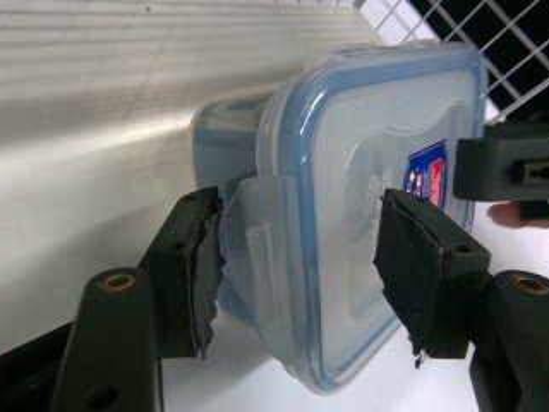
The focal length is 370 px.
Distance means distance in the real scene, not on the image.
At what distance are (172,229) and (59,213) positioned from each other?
0.064 meters

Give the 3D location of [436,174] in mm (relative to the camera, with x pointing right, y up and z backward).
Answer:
(63, 12, -146)

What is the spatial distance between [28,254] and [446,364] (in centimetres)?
20.2

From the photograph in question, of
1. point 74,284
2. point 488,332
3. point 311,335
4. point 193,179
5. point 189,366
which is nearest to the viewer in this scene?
point 488,332

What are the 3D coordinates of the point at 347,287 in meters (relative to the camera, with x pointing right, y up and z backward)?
(0.019, -0.022, -0.100)

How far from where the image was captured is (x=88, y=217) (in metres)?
0.126

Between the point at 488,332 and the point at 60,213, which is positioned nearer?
the point at 488,332

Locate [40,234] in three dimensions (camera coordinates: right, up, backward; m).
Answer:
(-0.074, -0.009, -0.115)

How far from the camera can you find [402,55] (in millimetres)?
106

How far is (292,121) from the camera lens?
7.6cm

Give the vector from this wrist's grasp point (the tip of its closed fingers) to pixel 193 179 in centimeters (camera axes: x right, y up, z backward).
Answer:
(-4.1, 1.9, -4.2)

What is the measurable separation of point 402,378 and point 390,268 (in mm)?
115

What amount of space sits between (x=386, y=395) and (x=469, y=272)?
12.5 cm

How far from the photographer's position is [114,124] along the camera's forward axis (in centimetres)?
14.8

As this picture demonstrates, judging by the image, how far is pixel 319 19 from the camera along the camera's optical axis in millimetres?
285

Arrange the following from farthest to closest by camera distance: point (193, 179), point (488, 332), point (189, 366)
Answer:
point (193, 179), point (189, 366), point (488, 332)

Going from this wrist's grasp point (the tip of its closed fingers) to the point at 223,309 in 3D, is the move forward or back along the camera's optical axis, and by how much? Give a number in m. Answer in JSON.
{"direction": "forward", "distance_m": 0.034}

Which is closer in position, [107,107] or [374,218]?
[374,218]

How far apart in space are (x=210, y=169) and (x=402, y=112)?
58 millimetres

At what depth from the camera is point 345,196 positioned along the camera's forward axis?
0.093 m

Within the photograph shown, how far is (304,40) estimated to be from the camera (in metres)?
0.258

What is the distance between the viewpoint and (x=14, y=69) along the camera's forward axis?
13.6 cm

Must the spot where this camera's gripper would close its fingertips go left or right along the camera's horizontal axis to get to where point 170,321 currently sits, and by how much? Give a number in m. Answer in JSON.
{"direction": "left", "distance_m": 0.028}

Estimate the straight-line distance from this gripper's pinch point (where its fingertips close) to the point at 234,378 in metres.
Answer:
0.067

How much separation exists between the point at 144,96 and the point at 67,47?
36mm

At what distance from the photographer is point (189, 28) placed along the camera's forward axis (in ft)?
0.660

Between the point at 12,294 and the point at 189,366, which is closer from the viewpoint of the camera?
the point at 12,294
